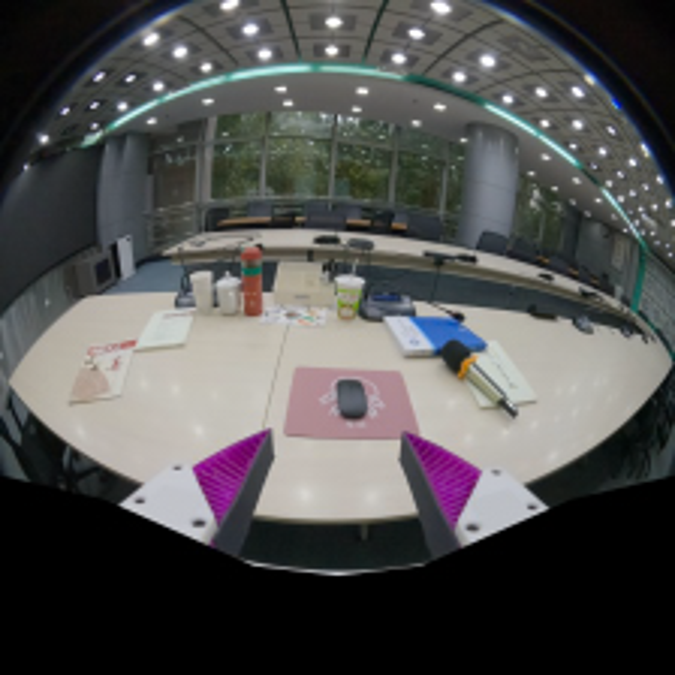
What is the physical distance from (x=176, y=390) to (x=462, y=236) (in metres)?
4.638

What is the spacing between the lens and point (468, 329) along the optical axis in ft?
2.684

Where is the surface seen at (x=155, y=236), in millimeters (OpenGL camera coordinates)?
(-4038, 2211, -4451)

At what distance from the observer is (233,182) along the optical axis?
4407 millimetres

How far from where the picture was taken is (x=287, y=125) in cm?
393.2

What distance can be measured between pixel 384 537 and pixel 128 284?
174.06 inches

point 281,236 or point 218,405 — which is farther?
point 281,236

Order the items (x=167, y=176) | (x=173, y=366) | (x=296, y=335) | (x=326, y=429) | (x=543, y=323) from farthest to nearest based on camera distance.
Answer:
(x=167, y=176)
(x=543, y=323)
(x=296, y=335)
(x=173, y=366)
(x=326, y=429)

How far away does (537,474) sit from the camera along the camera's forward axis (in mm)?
352

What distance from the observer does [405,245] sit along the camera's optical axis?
224.0 centimetres

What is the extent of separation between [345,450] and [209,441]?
248 mm

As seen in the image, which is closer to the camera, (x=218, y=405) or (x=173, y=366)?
(x=218, y=405)

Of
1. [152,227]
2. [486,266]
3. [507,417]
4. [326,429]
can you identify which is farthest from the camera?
[152,227]

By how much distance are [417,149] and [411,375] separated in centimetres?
590.1

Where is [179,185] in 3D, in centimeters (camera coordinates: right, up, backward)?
(-332.4, 316.9, -405.8)

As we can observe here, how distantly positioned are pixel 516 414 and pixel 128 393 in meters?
0.913

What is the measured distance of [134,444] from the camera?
0.358 m

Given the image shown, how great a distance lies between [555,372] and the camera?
66.7 cm

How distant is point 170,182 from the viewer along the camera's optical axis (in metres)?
3.961

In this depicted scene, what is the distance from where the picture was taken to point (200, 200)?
14.333ft

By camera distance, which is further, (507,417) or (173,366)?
(173,366)

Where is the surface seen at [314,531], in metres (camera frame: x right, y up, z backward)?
(-0.097, -0.818, -0.875)

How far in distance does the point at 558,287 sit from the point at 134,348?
3.348 m
